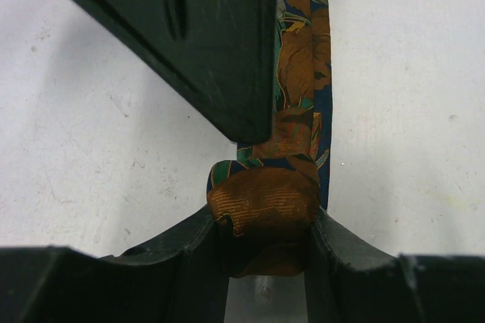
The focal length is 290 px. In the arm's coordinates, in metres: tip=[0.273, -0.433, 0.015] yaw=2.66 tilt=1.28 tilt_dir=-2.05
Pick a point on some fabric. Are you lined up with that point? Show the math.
Fabric: pixel (268, 188)
Going straight down, the gripper lands at: (267, 198)
Error right in the image ~ 0.003 m
Error up in the image ~ -0.010 m (measured in the arm's xy plane; from this camera angle, the point appears above the landing spot)
Image right, in the arm's axes = (cos(yaw), sin(yaw)) = (cos(2.66), sin(2.66)) = (-0.886, 0.463)
Image up, in the arm's axes = (-sin(yaw), cos(yaw)) = (-0.463, -0.886)
Move = error right * image right + error up * image up = 0.003 * (-0.886, 0.463) + (-0.010) * (-0.463, -0.886) = (0.002, 0.010) m
Target = tip + move = (0.273, -0.433) + (0.002, 0.010) = (0.275, -0.423) m
Length of the move = sqrt(0.002**2 + 0.010**2) = 0.010 m
Lined up (within 0.02 m)? 0.010 < 0.02, so yes
